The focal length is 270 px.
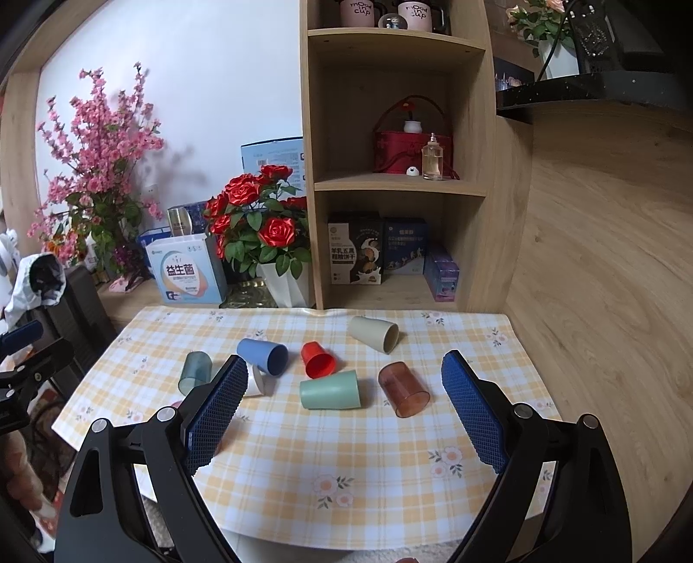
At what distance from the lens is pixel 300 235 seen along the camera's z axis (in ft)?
2.113

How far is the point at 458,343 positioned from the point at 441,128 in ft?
2.220

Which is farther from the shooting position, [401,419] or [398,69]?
[398,69]

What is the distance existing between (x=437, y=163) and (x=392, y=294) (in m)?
0.444

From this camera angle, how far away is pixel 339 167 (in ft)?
2.793

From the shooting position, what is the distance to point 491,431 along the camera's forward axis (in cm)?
6.5

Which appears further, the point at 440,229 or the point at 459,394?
the point at 440,229

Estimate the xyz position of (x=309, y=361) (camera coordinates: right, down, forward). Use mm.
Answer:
(-65, 146, 517)

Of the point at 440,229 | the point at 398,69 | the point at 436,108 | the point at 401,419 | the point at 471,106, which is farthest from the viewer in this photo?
the point at 440,229

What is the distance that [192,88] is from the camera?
72.1 cm

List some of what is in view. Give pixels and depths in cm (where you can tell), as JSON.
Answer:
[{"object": "brown clear cup", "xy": [402, 388]}, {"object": "green cup", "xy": [330, 389], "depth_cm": 44.8}]

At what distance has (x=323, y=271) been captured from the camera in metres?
0.751

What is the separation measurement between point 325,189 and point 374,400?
46.0 cm

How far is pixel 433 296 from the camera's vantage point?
0.850 metres

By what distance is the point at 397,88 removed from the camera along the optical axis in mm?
696

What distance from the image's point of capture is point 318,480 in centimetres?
34.5

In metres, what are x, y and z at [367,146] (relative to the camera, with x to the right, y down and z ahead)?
(0.087, -0.475, 0.807)

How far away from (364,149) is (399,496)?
93.2 centimetres
